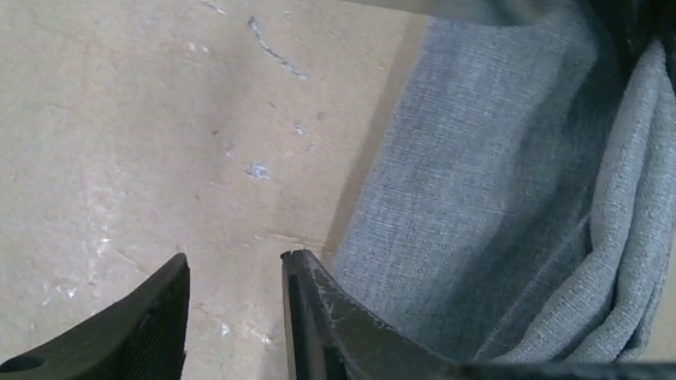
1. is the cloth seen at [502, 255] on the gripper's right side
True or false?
true
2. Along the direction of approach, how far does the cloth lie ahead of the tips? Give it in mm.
22
